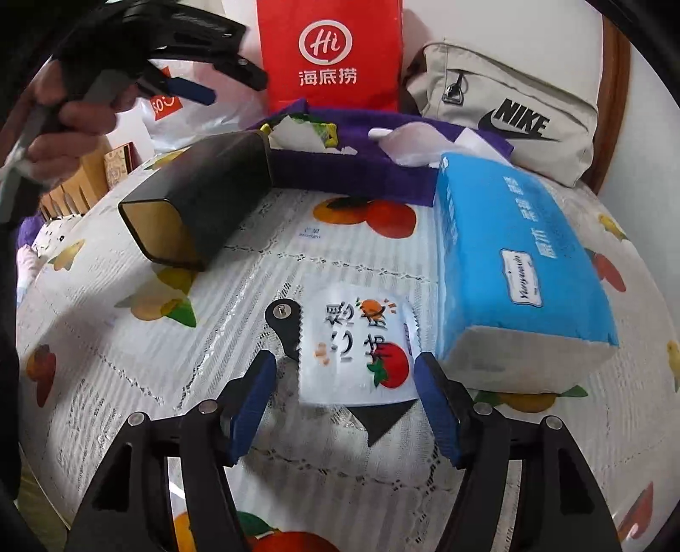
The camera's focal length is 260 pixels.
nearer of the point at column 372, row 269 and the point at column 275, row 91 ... the point at column 372, row 269
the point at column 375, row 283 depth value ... 16 cm
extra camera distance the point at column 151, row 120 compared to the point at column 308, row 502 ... 23 cm
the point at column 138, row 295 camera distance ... 15 cm
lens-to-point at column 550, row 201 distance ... 12 cm
